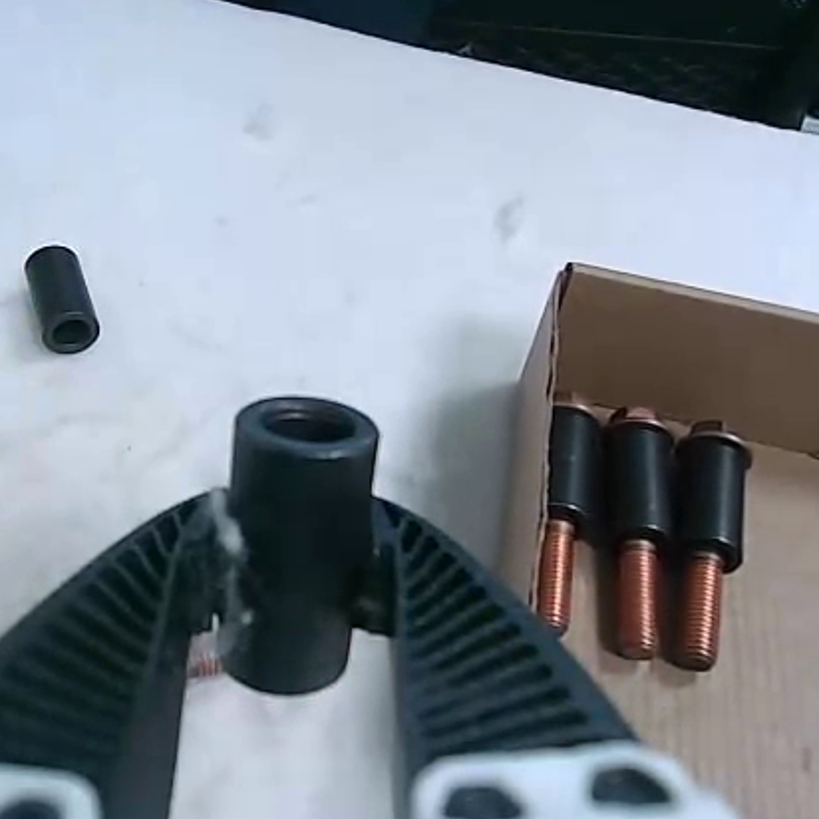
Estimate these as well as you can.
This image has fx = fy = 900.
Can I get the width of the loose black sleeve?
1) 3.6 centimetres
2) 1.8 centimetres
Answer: 2)
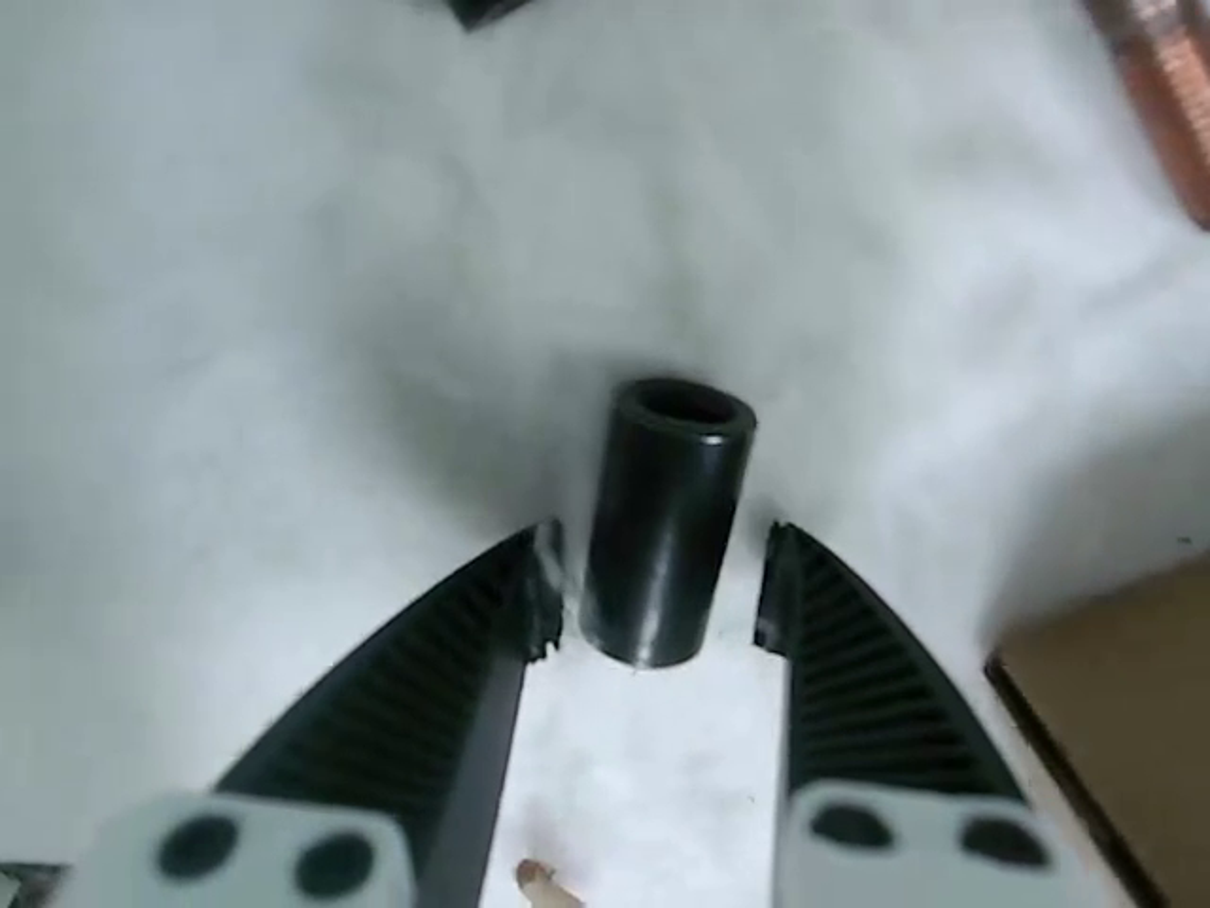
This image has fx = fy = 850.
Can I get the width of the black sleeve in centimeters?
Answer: 2.1 centimetres.
